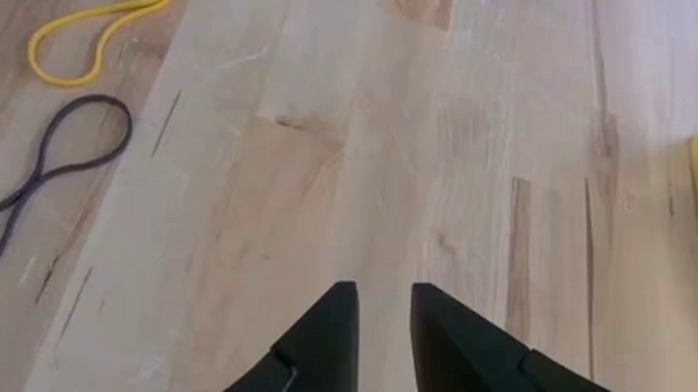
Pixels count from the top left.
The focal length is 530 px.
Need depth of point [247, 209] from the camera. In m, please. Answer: It's 0.224 meters away.
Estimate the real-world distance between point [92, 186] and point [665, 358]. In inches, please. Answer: Just about 10.6 inches.
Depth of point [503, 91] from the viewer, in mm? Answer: Around 297 millimeters.
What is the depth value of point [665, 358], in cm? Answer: The camera is 25.3 centimeters from point [665, 358].
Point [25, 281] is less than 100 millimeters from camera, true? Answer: no
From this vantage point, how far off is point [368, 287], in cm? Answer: Its depth is about 22.5 centimeters.
